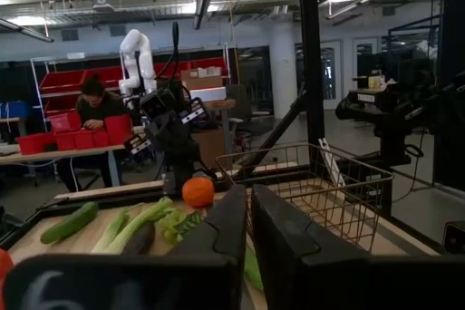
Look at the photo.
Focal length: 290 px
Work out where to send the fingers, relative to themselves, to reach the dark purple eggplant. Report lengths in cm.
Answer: 15.8 cm to the left, 26.3 cm down and 30.7 cm forward
